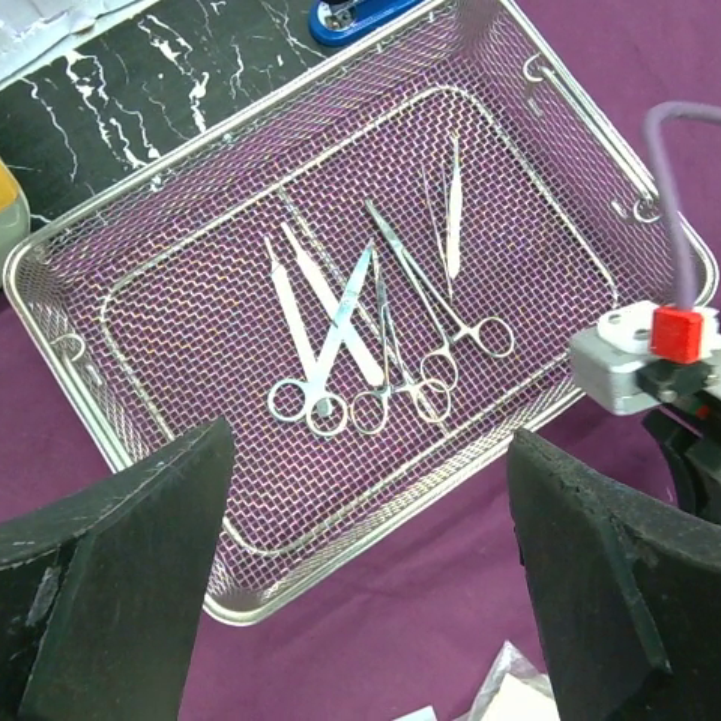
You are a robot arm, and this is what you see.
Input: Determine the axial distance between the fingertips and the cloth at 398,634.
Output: Around 0.027 m
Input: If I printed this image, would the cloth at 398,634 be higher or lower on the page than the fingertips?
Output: Lower
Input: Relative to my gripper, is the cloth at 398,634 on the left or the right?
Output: Right
